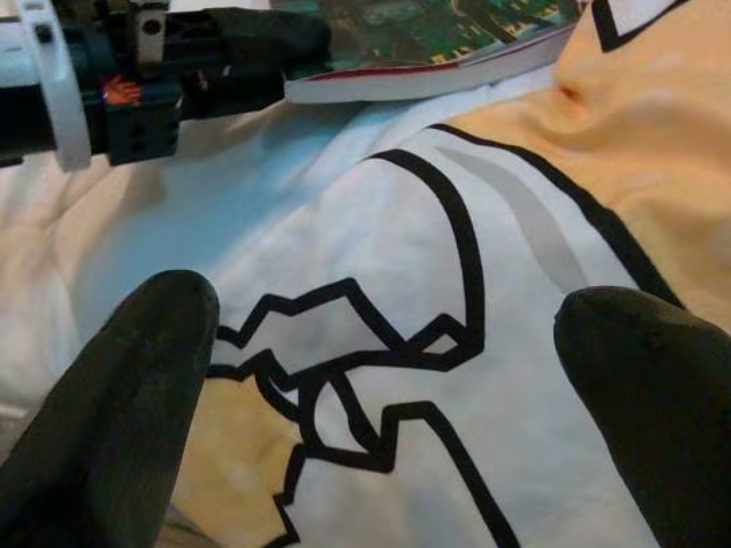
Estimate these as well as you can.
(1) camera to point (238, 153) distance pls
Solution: Somewhere near 25.5 centimetres.
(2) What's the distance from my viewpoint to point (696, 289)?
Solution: It's about 13.6 centimetres away.
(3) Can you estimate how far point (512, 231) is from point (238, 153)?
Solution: About 14.7 centimetres, straight-line.
